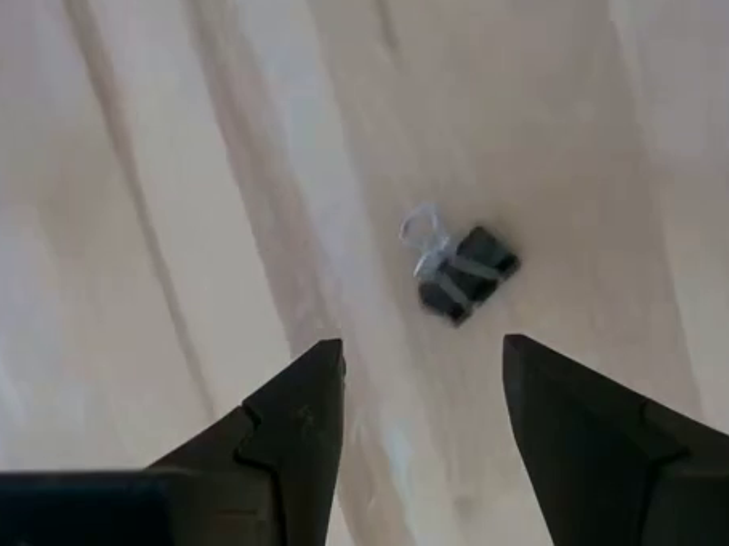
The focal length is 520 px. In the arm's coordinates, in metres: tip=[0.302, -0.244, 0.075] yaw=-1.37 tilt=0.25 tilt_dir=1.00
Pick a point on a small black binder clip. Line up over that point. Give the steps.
Small black binder clip: pixel (463, 271)
Spot straight below the gripper: (439, 283)
Offset right in the picture ≈ 0.009 m
Offset up in the picture ≈ 0.004 m
Picture right, in the arm's axes = (cos(yaw), sin(yaw)) = (cos(-1.37), sin(-1.37)) = (0.199, -0.980)
Picture up, in the arm's axes = (-sin(yaw), cos(yaw)) = (0.980, 0.199)
Move = offset right × picture right + offset up × picture up = 0.009 × (0.199, -0.980) + 0.004 × (0.980, 0.199) = (0.006, -0.008) m
Target = tip + move = (0.302, -0.244) + (0.006, -0.008) = (0.308, -0.252) m
Length of the move = √(0.006² + (-0.008)²) = 0.010 m
Lined up already (within 0.02 m)? 0.010 < 0.02, so yes
